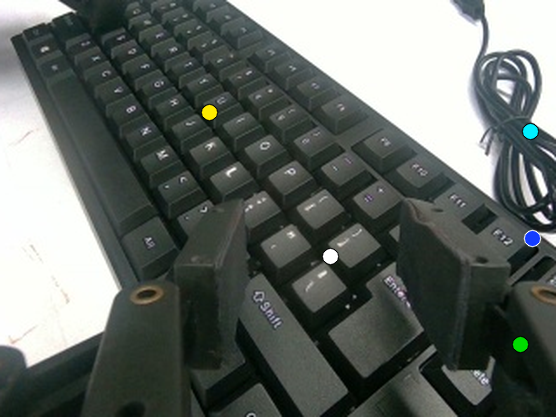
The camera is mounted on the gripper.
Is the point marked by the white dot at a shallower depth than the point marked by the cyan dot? yep
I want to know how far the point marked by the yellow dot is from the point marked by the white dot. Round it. 9cm
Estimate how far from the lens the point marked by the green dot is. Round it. 6cm
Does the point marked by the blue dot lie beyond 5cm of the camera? yep
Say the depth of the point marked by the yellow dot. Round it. 18cm
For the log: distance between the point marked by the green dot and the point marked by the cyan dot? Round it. 14cm
